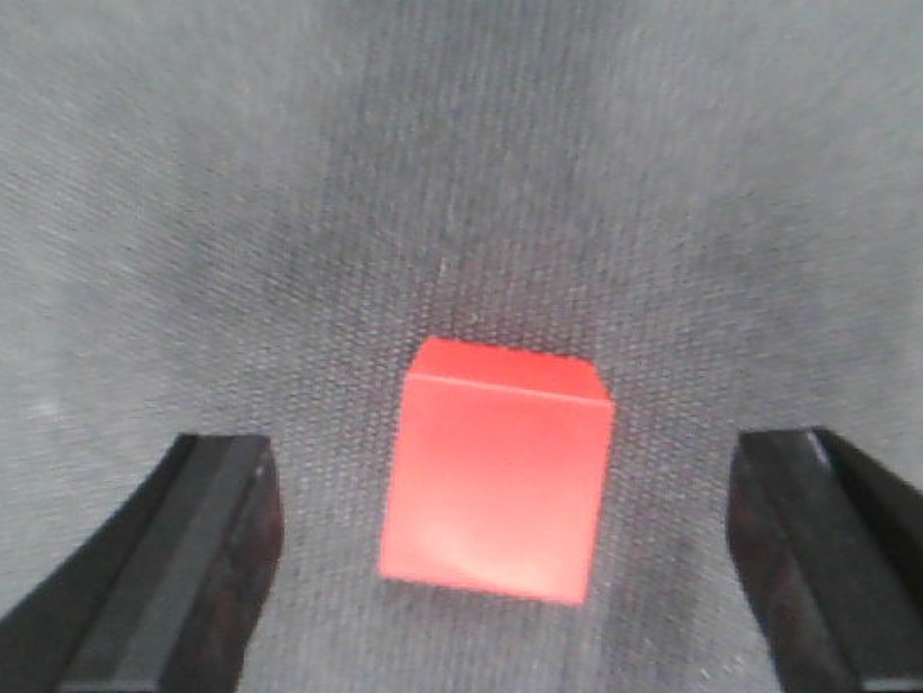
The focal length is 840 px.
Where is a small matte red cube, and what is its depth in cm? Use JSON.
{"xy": [502, 448], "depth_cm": 13.3}
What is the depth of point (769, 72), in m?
0.16
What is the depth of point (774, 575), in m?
0.09
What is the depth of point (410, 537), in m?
0.13
